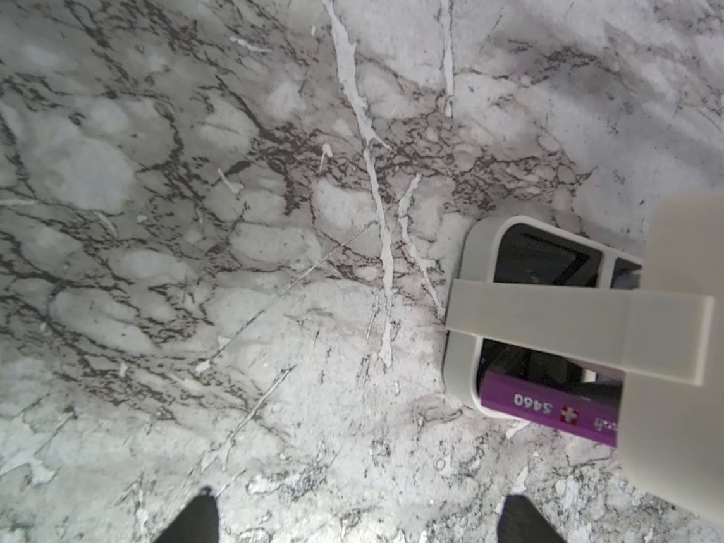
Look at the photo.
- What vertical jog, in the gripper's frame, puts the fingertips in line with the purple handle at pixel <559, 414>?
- Shift 0.9 in down.
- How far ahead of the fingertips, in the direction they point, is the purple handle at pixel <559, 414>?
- Looks like 2.1 in.
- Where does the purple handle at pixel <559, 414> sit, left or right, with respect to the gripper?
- Easy: right.
